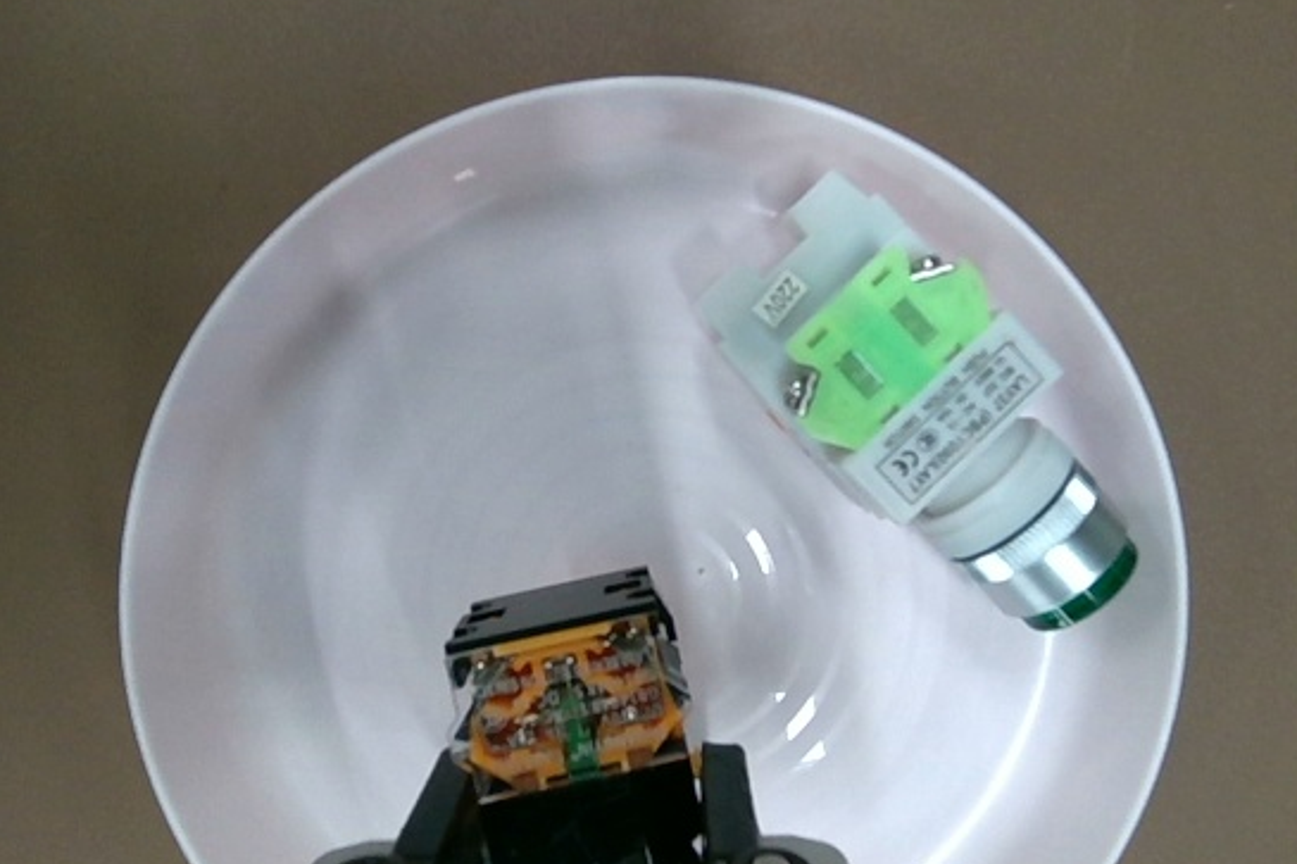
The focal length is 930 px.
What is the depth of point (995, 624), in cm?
17.2
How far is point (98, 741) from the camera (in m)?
0.178
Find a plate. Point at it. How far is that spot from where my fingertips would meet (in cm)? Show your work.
Where the fingertips would meet: at (590, 796), depth ≈ 16.4 cm
Plate: at (458, 396), depth ≈ 17.0 cm
Ahead = object depth - fingertip depth = 17.0 - 16.4 = 0.6 cm
Right of the fingertips ≈ -2.5 cm
Down from the fingertips ≈ -7.2 cm
Total distance = √(ahead² + right² + down²) = √(0.6² + (-2.5)² + (-7.2)²) = 7.6 cm
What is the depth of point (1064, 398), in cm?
15.9
